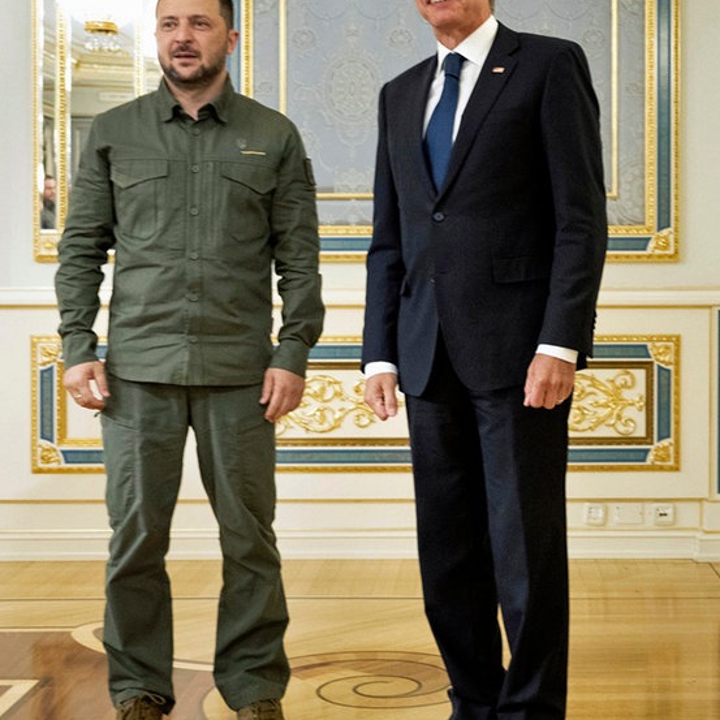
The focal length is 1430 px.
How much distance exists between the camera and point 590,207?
2.35m

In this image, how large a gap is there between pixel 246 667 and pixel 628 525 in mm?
2123

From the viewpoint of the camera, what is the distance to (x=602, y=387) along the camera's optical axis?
458 cm

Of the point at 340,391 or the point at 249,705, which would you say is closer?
the point at 249,705

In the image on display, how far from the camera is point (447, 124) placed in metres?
2.50

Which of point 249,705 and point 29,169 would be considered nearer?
point 249,705

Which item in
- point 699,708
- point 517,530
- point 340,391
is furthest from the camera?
point 340,391

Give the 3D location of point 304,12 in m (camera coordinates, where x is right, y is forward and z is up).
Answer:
(-0.18, 4.59, 1.11)

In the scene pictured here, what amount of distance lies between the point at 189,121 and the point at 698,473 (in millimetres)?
2471

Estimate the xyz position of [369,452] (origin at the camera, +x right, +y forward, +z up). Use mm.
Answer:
(30, 4624, -299)

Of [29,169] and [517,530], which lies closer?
[517,530]

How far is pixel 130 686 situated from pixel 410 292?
917mm

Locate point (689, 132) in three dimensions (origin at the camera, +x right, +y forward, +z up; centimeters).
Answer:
(106, 456, 73)

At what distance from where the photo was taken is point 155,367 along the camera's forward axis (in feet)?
8.72

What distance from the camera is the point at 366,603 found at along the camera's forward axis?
13.1ft

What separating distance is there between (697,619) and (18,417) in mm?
2259

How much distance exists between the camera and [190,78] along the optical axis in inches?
105

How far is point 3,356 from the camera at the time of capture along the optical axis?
4.67 m

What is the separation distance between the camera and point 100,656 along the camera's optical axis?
11.4 ft

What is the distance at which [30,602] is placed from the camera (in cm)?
407

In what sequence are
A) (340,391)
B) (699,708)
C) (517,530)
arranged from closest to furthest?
(517,530) → (699,708) → (340,391)

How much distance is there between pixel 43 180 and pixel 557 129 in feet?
8.66

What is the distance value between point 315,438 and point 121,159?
2.04m
